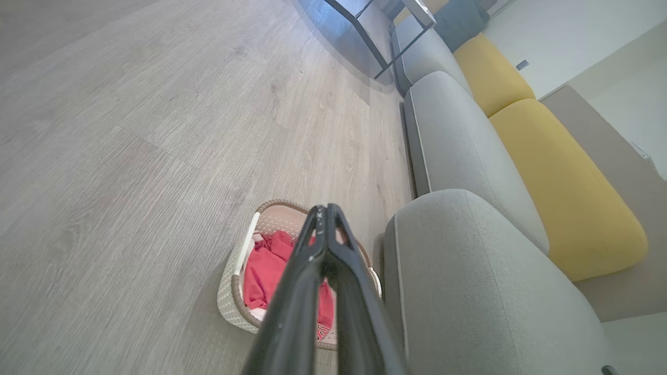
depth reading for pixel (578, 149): 1379 mm
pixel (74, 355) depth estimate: 320 mm
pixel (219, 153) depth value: 632 mm
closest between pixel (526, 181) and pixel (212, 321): Pixel (212, 321)
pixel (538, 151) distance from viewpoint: 1469 mm
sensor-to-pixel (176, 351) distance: 393 mm
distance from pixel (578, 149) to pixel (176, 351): 1966 mm
